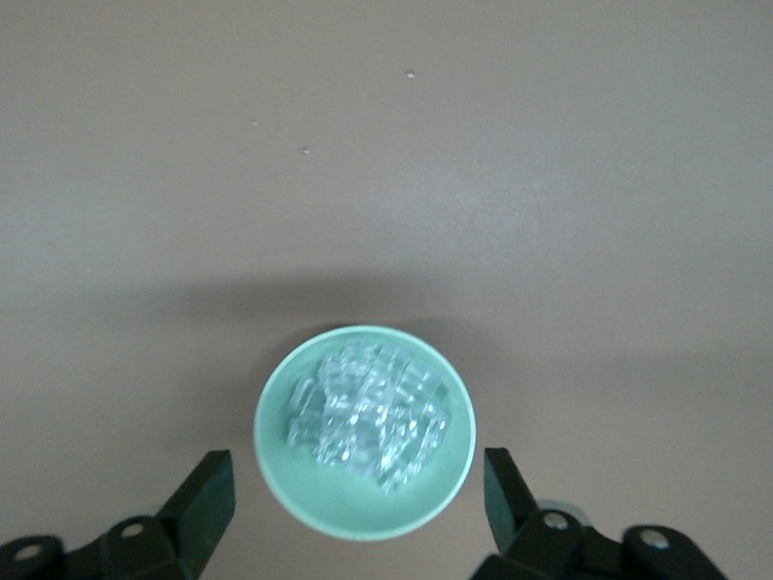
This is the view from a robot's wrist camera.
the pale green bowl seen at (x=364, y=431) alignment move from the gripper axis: left 0.2 in, down 2.1 in
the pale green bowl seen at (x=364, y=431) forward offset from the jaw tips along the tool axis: 5.8 in
